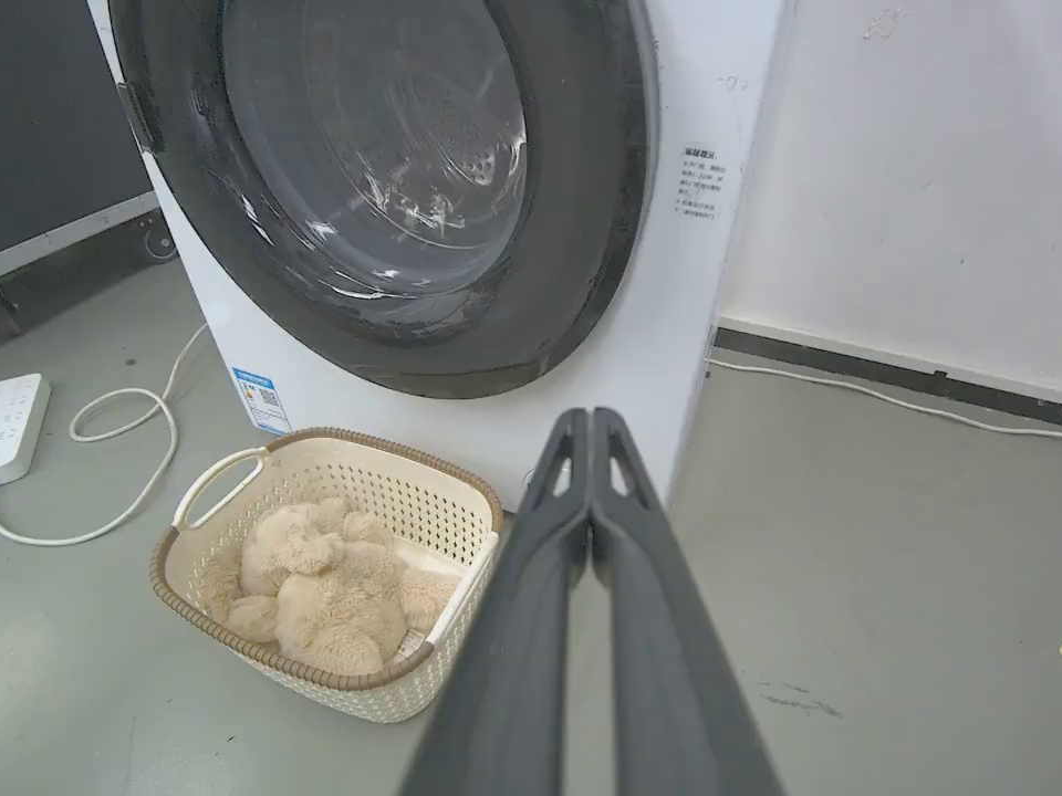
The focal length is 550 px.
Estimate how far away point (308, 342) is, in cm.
56.8
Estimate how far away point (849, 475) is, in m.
0.823
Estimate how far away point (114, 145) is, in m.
1.069
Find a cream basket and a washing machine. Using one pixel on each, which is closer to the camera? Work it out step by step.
Cream basket: pixel (326, 462), depth ≈ 64.8 cm
Washing machine: pixel (449, 167), depth ≈ 48.9 cm
Compare the depths: 48.9 < 64.8
Answer: washing machine
